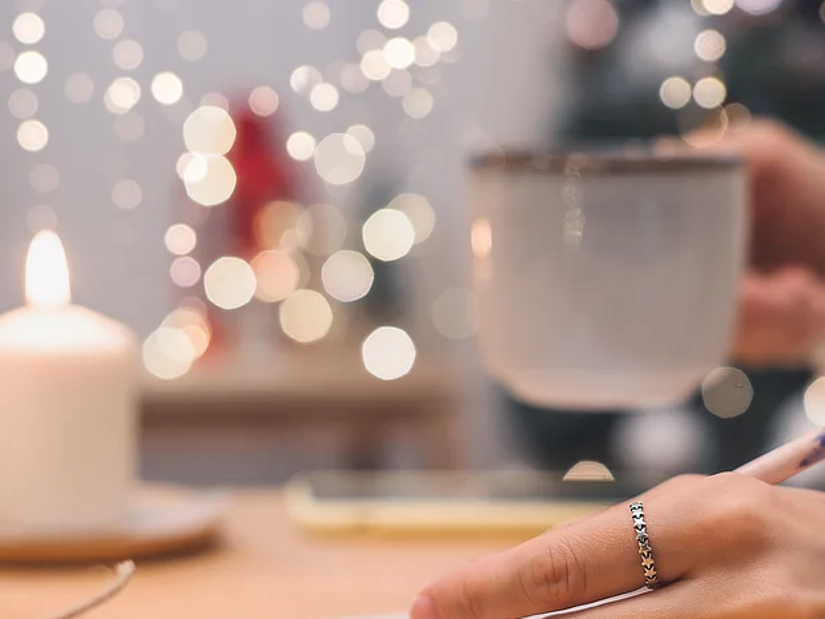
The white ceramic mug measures 9.2 centimeters across.
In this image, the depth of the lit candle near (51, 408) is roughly 90.6 centimeters.
